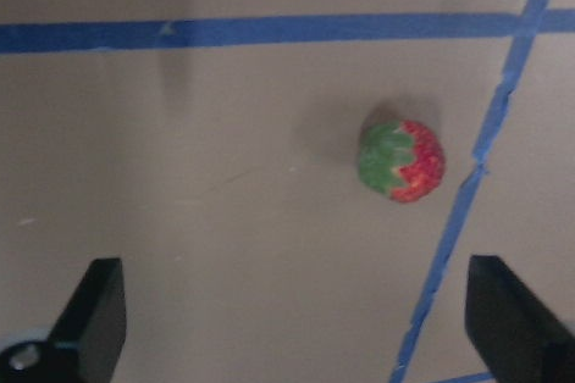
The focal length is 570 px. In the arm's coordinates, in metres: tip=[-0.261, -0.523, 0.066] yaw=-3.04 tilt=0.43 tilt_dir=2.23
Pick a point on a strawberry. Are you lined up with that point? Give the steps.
Strawberry: pixel (402, 164)
Going straight down, the gripper lands at: (243, 142)
Gap right in the image ≈ 0.054 m
Gap up in the image ≈ -0.003 m
Image right, in the arm's axes = (cos(yaw), sin(yaw)) = (cos(-3.04), sin(-3.04)) = (-0.995, -0.101)
Image up, in the arm's axes = (-sin(yaw), cos(yaw)) = (0.101, -0.995)
Move = gap right × image right + gap up × image up = 0.054 × (-0.995, -0.101) + (-0.003) × (0.101, -0.995) = (-0.054, -0.002) m
New position = tip + move = (-0.261, -0.523) + (-0.054, -0.002) = (-0.315, -0.525) m
Length of the move = √((-0.054)² + (-0.002)²) = 0.054 m
Lined up (within 0.02 m)? 0.054 ≥ 0.02, so no
